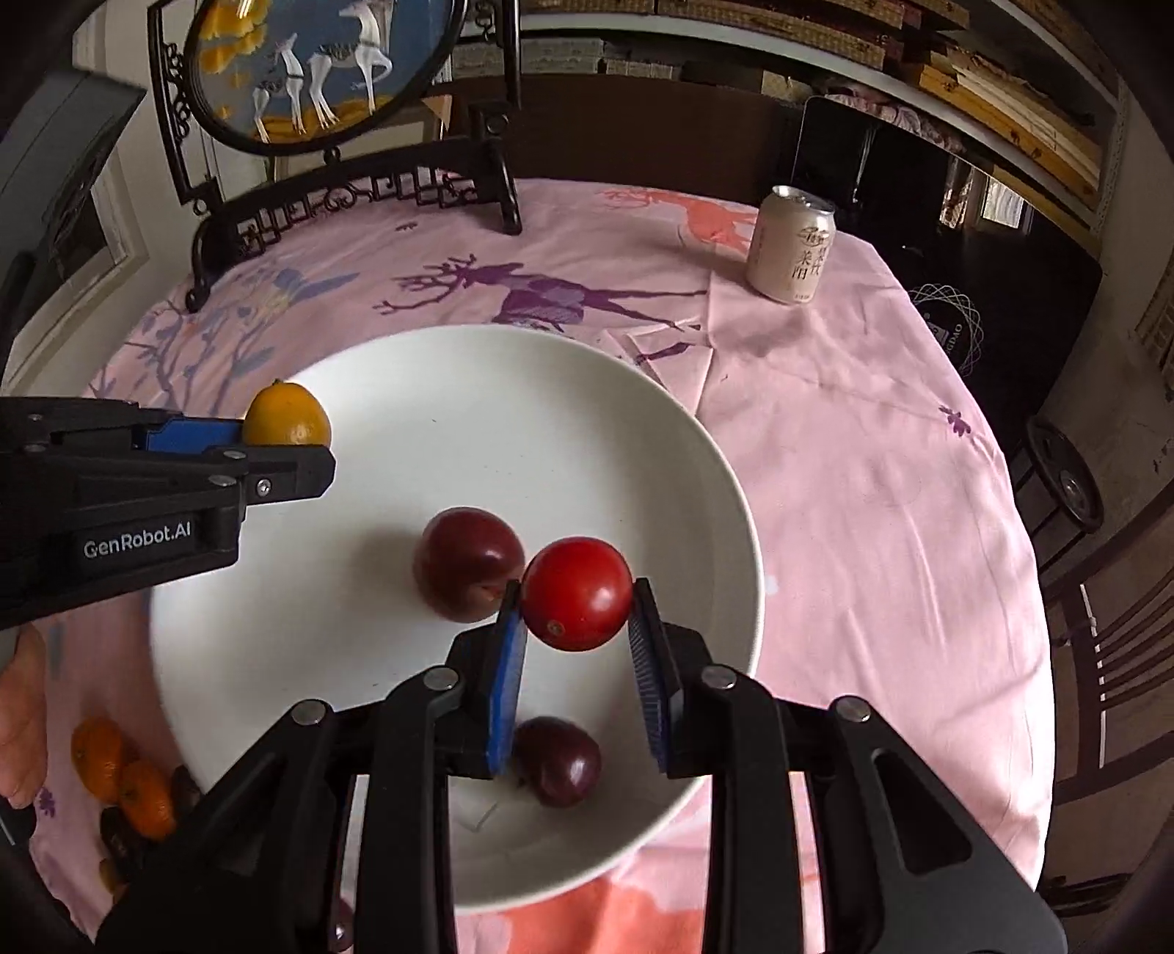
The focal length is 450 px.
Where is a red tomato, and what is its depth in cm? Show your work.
Location: (577, 593)
Edge pixels: (571, 652), (581, 536)
Apparent span = √((581 − 571)² + (652 − 536)²) = 116 px
Physical span ≈ 2.9 cm
Depth = focal length × physical span / apparent span = 450 × 2.9 / 116 = 11.2 cm
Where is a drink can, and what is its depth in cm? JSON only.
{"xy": [793, 245], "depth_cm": 28.2}
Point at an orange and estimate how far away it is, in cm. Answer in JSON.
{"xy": [287, 416], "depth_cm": 13.1}
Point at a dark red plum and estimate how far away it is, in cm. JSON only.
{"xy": [467, 562], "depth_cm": 14.0}
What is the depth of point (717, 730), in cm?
6.8
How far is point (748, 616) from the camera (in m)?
0.14
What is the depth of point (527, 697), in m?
0.15
